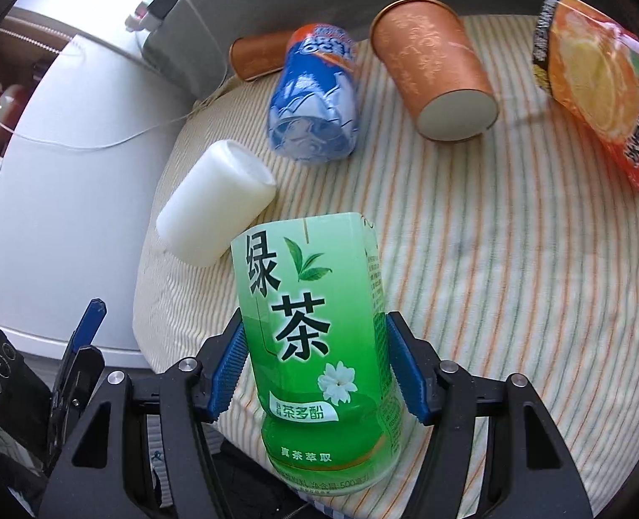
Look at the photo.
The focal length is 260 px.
What's the length of the vector from the green cut-off plastic tea-bottle cup @ [314, 319] to the surface at [536, 238]?
(A) 0.179 m (B) 0.295 m (C) 0.486 m (D) 0.108 m
Answer:
D
How much more distant than the surface at [320, 455] is the surface at [352, 37]?
(A) 0.734 m (B) 0.343 m (C) 1.572 m (D) 0.160 m
Answer:
D
Which of the surface at [249, 104] or the surface at [536, 238] is the shorter distance from the camera?
(A) the surface at [536, 238] (B) the surface at [249, 104]
Answer:
A
Find the distance between the surface at [319, 153] and the camera.
(A) 0.312 m (B) 1.261 m (C) 0.155 m (D) 0.628 m
Answer:
C
How far would I have to move to get from the surface at [249, 104] to the surface at [319, 153] in a straight line?
(A) 0.120 m (B) 0.208 m
Answer:
B
What's the 3D distance the surface at [327, 339] to the surface at [320, 455]?
(A) 0.077 m (B) 0.044 m
Answer:
B
Where along the depth axis is the green cut-off plastic tea-bottle cup @ [314, 319], counting from the camera?
(A) 0.054 m (B) 0.083 m
Answer:
B
the depth at the surface at [188, 310]?
(A) 0.248 m (B) 0.348 m
Answer:
A
